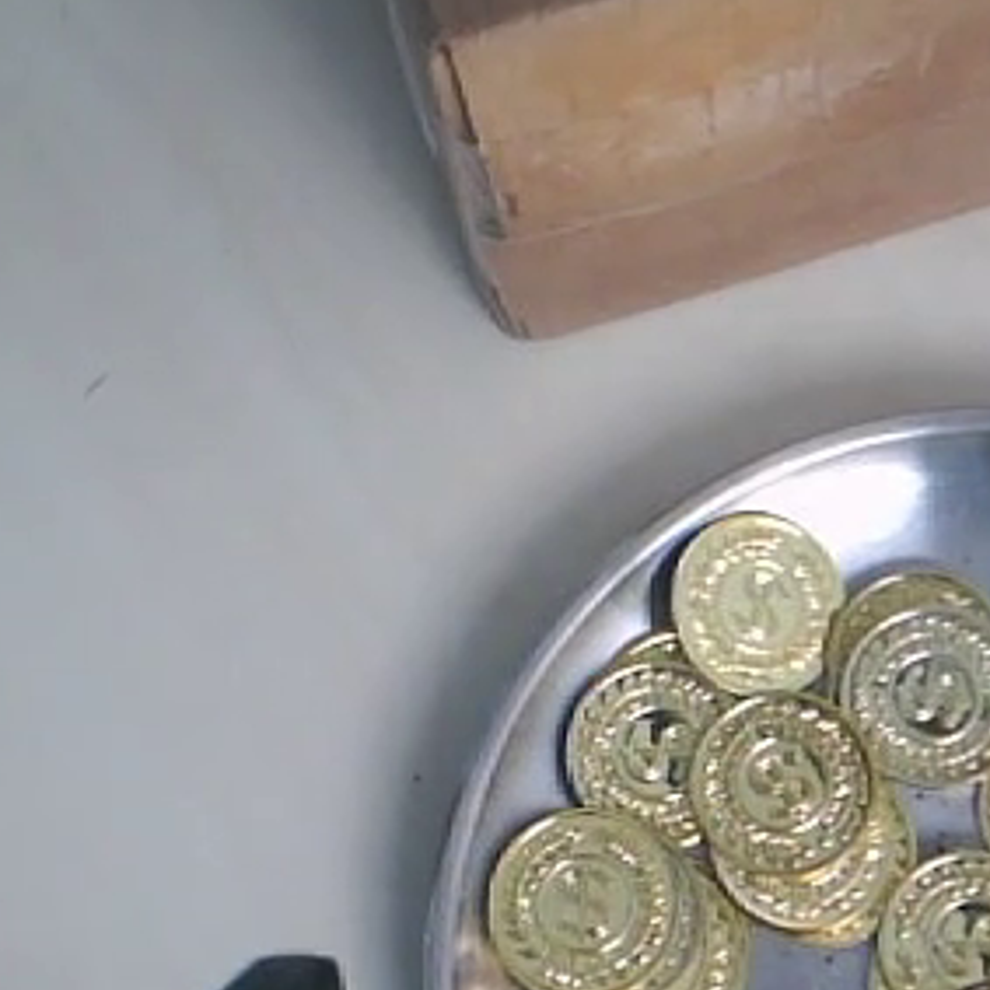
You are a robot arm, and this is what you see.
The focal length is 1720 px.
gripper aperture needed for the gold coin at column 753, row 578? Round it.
approx. 0.03 m
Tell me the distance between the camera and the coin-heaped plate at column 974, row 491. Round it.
approx. 0.33 m
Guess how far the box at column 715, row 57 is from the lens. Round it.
approx. 0.27 m
